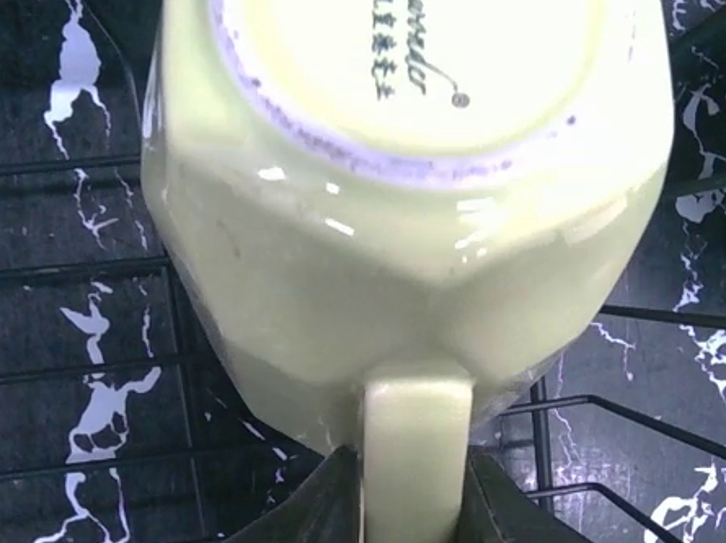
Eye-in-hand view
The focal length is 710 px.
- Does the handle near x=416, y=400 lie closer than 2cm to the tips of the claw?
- No
